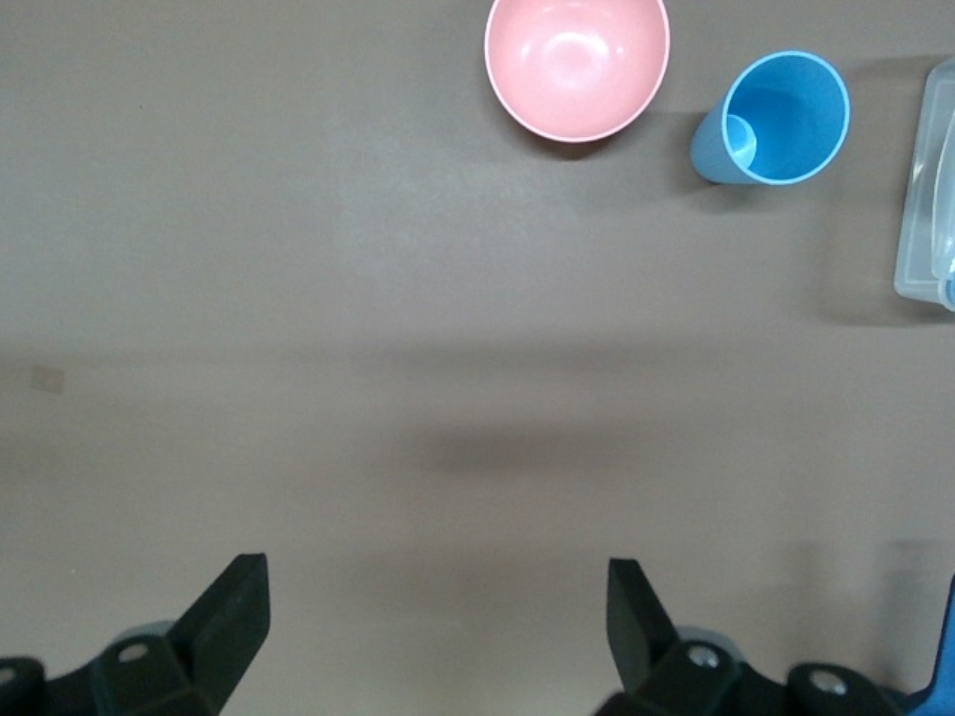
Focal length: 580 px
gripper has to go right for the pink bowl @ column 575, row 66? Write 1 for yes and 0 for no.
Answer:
1
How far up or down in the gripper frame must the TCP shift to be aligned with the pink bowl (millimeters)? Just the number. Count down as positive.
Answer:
-259
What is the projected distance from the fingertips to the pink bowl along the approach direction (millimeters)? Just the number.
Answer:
328
